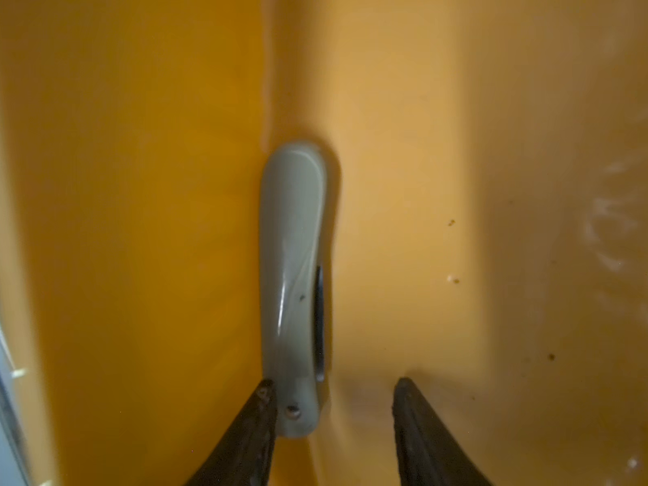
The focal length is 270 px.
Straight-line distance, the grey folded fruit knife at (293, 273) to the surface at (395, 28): three inches.
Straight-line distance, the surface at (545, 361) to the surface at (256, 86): five inches.
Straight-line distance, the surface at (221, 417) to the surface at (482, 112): five inches.
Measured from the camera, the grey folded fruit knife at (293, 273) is four inches away.
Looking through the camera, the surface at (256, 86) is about three inches away.
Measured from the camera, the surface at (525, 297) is three inches away.
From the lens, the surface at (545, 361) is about four inches away.
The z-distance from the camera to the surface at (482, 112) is three inches.
